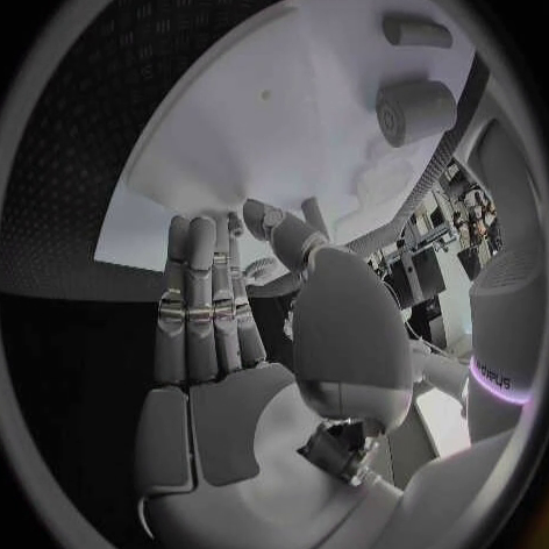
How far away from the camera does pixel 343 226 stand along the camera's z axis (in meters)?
0.246

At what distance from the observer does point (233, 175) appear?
0.302ft

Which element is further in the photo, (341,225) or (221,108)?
(341,225)

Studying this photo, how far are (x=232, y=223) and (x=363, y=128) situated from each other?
12.3 cm

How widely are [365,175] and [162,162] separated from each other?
0.182 meters

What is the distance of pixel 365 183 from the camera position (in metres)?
0.143

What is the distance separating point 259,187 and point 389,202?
23.7 cm

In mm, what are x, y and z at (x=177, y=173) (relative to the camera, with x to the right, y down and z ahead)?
(-57, -48, 74)

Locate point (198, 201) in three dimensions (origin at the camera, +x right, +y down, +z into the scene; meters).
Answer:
(-0.054, -0.042, 0.099)

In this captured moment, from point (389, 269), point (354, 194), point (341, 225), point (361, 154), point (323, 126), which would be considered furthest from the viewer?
point (389, 269)

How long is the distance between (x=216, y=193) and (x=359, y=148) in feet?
0.403

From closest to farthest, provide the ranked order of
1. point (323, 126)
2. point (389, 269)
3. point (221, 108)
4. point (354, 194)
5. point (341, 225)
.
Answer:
1. point (221, 108)
2. point (323, 126)
3. point (354, 194)
4. point (341, 225)
5. point (389, 269)

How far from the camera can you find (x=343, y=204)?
0.187 metres

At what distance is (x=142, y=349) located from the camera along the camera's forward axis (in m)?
0.236

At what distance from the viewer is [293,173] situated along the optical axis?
10.9 cm

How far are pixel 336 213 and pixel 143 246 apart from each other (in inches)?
9.41

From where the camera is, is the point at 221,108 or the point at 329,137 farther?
the point at 329,137

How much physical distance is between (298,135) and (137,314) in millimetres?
377

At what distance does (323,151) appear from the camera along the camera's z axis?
0.099 meters

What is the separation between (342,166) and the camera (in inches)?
4.82

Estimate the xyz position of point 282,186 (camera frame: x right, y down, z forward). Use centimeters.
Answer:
(0.6, -5.6, 11.8)

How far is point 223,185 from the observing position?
0.096 m

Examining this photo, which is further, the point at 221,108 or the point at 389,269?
the point at 389,269
